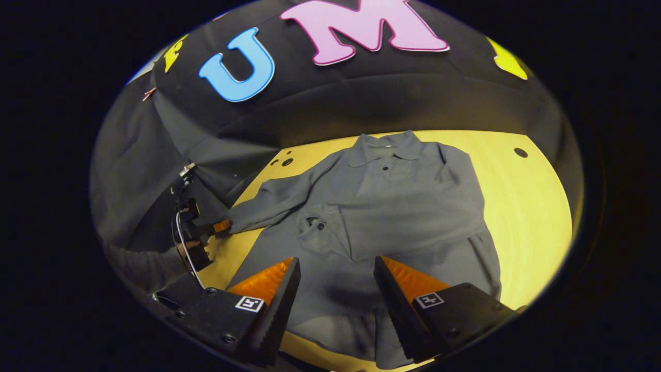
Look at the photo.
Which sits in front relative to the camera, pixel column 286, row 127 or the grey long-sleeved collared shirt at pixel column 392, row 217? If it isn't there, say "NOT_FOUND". the grey long-sleeved collared shirt at pixel column 392, row 217
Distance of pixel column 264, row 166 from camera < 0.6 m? no
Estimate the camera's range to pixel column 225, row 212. 0.51 m
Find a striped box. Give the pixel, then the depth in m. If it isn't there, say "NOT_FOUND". NOT_FOUND
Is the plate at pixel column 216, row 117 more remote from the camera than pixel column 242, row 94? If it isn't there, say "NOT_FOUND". NOT_FOUND
